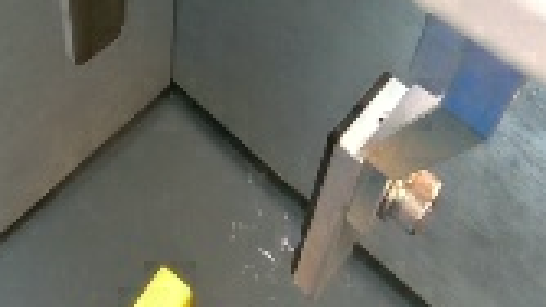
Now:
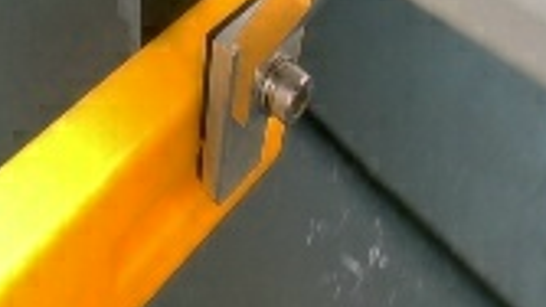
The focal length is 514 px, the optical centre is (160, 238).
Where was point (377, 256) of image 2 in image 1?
[286, 244]
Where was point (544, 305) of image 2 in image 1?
[409, 265]
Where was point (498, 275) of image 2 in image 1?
[376, 246]
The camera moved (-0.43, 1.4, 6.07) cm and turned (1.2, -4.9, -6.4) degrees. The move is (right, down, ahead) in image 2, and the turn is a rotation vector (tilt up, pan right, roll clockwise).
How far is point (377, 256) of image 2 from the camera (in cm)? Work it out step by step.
Match in image 1: (286, 244)
Lens distortion: small
With the camera's turn undone = (286, 244) rotated by (-1.2, 4.9, 6.4) degrees = (332, 272)
Shift in x = 332 − 377 = -45 px
Pixels from centre = 332 − 160 = 172 px
Depth = (focal length × move right − pixels from centre × move ahead) ÷ shift = (514 × (-0.43) − 172 × 6.07) ÷ (-45) = (-221.02 − 1044.04) ÷ (-45) = -1265.06 ÷ (-45) = 28.1 cm
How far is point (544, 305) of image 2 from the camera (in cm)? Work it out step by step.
Match in image 1: (409, 265)
Lens distortion: small, but non-square pixels can throw off triangulation
Estimated depth ≈ 24.3 cm
